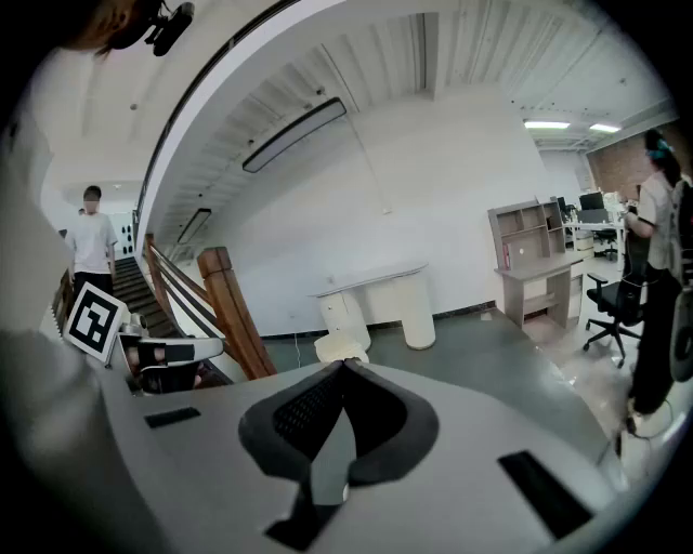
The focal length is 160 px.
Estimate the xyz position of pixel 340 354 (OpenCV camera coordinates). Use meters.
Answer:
(-0.028, 0.482, 1.002)

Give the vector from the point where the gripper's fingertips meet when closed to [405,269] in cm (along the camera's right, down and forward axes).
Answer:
(46.8, -12.8, 109.1)

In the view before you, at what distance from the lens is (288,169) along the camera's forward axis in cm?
189.3

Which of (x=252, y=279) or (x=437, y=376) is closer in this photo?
(x=437, y=376)

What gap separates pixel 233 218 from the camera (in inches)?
95.98

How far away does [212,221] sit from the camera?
2.685 meters

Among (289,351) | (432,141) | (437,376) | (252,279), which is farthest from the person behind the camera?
(252,279)

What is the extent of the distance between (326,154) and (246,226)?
1670 mm

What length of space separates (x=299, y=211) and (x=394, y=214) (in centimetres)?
118.2

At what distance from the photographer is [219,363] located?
7.492 feet

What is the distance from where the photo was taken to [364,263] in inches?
71.97

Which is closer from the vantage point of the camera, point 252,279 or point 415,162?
point 415,162

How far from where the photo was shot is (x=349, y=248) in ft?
6.075

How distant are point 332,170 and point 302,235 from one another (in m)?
0.879

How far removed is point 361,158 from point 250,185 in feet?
5.849

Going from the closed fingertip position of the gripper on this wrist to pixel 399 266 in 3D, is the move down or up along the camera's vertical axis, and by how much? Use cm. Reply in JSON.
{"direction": "up", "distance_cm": 17.3}

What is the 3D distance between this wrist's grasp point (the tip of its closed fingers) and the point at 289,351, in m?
2.331

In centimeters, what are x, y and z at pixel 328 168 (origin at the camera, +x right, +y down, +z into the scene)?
(-19.2, -132.7, 171.7)

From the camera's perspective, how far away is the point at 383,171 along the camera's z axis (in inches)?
60.03

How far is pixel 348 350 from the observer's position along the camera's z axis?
1.024m

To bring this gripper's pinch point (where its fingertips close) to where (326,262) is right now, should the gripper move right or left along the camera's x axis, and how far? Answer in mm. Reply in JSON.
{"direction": "left", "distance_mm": 219}

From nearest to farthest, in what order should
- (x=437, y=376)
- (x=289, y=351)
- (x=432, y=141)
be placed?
(x=437, y=376)
(x=432, y=141)
(x=289, y=351)

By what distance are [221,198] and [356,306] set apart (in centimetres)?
276.3

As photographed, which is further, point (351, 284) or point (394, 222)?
point (394, 222)

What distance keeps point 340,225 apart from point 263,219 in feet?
4.081

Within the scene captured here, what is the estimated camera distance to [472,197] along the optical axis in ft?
4.187

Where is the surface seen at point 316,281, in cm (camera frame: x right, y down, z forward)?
(-36.5, 2.7, 210.2)
